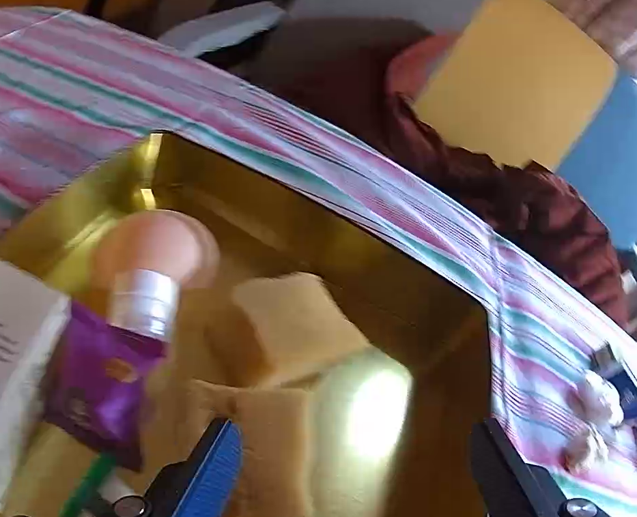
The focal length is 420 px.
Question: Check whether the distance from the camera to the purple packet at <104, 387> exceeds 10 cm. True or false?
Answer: true

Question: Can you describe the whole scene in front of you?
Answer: A shiny golden tray sits on a table covered with a pink, white and green striped cloth, and it holds a purple packet, pale tan blocks and an item with a rounded peach-coloured top. My gripper's fingers show at the bottom edge. Beyond the table there is dark reddish-brown fabric beside a flat yellow and blue surface.

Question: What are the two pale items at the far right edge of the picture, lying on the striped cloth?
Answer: They look like two bulbs of garlic.

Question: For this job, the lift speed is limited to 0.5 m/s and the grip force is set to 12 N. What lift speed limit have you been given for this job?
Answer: My lift speed is limited to 0.5 m/s.

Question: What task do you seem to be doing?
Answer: Handling items in a golden tray

